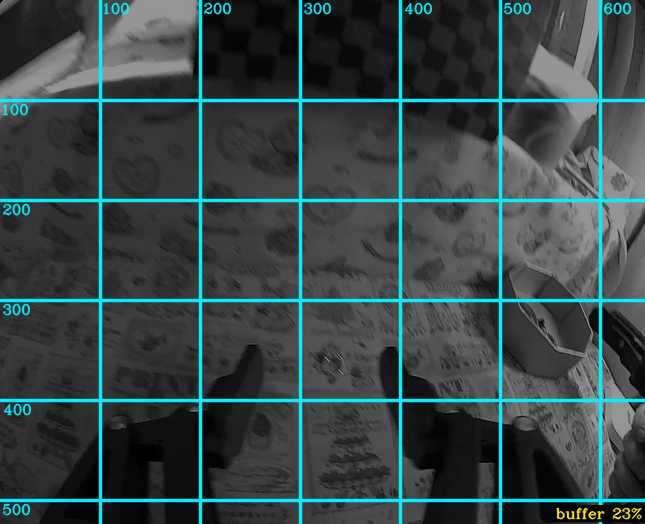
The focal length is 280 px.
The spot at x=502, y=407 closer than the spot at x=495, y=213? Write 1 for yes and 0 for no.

1

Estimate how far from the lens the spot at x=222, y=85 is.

Maybe 11.9 centimetres.

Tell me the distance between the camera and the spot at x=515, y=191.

About 18.5 centimetres from the camera.

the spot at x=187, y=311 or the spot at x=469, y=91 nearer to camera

Should be the spot at x=469, y=91.

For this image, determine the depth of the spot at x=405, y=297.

About 22.4 centimetres from the camera.

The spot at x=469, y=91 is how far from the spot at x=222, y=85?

Estimated: 12.9 centimetres.

